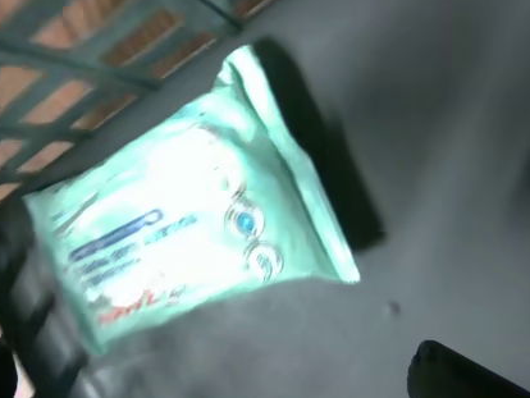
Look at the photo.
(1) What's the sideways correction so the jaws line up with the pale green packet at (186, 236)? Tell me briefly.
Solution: Something like 0.008 metres left.
